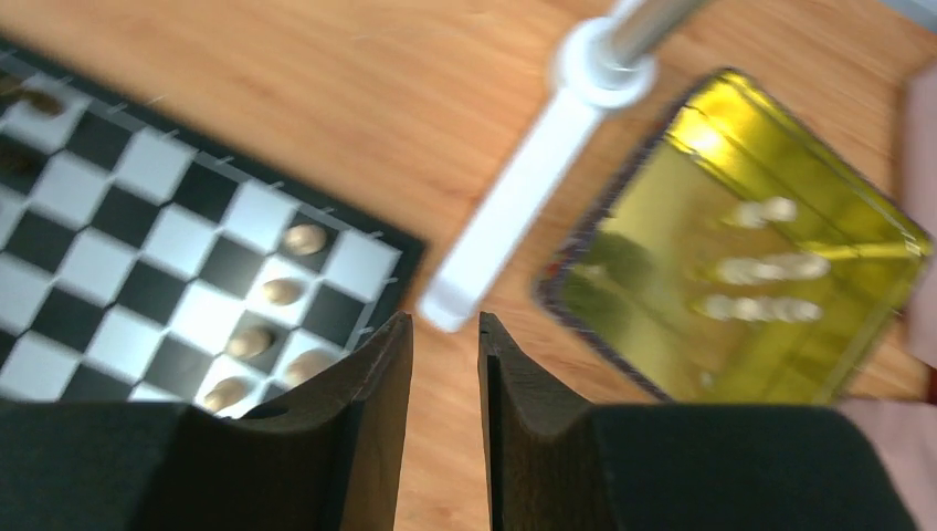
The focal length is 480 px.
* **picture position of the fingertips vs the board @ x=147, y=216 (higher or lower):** Lower.
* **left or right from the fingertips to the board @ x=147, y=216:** Left.
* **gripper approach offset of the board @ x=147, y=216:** 11 cm.
